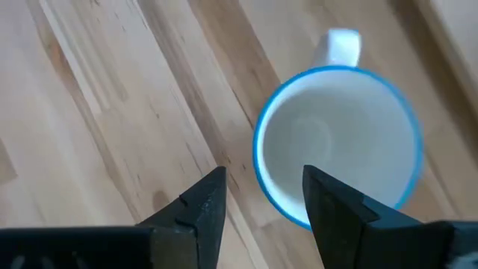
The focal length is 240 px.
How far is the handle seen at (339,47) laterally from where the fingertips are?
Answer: right 0.045 metres
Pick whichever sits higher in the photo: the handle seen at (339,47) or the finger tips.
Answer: the handle seen at (339,47)
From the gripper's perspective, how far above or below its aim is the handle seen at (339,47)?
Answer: up 0.054 metres
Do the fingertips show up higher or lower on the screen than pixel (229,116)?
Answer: lower
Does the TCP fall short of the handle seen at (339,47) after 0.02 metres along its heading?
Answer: yes
